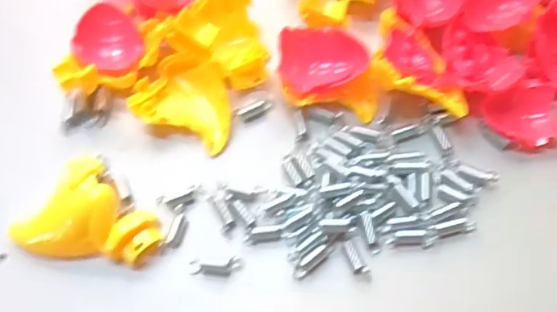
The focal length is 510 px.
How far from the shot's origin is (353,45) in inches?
12.00

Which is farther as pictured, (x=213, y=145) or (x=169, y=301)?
(x=213, y=145)

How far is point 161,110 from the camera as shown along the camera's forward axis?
11.83 inches

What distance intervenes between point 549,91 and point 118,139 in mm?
256

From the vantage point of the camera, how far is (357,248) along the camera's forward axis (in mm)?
272

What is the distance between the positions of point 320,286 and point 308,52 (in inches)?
5.37

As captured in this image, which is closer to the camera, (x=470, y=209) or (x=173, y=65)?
(x=470, y=209)

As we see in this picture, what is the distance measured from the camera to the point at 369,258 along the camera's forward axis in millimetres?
272

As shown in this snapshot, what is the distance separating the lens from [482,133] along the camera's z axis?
0.299 m

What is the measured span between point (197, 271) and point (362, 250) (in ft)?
0.295

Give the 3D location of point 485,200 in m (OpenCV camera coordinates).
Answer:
(0.118, 0.025, 0.285)

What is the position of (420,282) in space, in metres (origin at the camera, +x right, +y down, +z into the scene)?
(0.076, 0.068, 0.269)

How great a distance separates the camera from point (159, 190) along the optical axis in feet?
0.949

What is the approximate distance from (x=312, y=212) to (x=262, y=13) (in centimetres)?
16.6

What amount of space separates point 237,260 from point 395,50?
15.7 cm

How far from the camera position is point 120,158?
0.301 metres

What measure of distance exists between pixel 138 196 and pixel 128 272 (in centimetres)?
4.2

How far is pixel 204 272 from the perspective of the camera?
0.273m

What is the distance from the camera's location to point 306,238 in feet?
0.899

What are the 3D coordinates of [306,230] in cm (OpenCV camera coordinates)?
(1.5, 4.0, 27.5)
